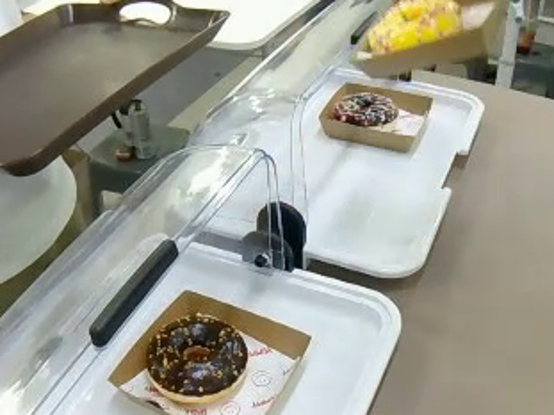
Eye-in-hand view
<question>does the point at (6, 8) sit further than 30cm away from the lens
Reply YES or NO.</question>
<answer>YES</answer>
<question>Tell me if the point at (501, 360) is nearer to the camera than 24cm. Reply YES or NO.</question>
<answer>NO</answer>
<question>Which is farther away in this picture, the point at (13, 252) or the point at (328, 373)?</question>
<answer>the point at (13, 252)</answer>
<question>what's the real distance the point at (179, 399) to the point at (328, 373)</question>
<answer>approx. 14.1cm</answer>
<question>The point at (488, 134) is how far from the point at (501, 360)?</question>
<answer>approx. 44.2cm</answer>
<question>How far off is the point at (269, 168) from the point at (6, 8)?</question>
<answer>approx. 41.6cm</answer>
